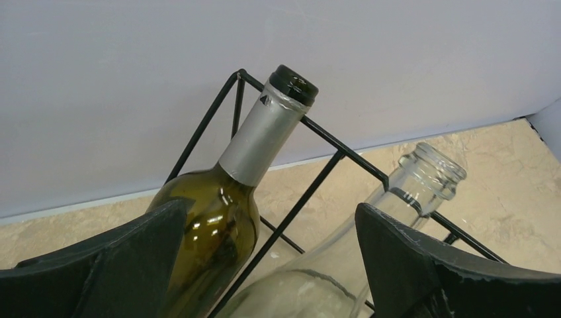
the wine bottle at pixel (219, 241) distance (gripper tips) = 4.2 cm.
TCP to the wine rack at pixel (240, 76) along tool axis = 8.1 cm.
the wine rack side relative to gripper (left/right) = Left.
